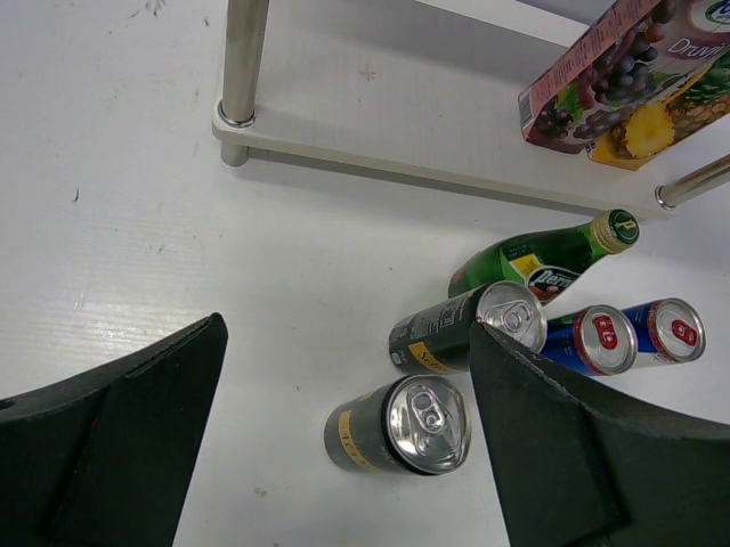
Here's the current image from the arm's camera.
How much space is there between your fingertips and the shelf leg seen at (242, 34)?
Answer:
22.0 centimetres
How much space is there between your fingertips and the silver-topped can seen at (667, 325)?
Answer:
31.4 centimetres
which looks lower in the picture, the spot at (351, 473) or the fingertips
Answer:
the spot at (351, 473)
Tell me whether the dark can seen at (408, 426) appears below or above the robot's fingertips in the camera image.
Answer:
below
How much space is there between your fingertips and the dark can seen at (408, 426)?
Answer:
12.2 centimetres
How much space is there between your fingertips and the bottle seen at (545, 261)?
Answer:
23.5 centimetres
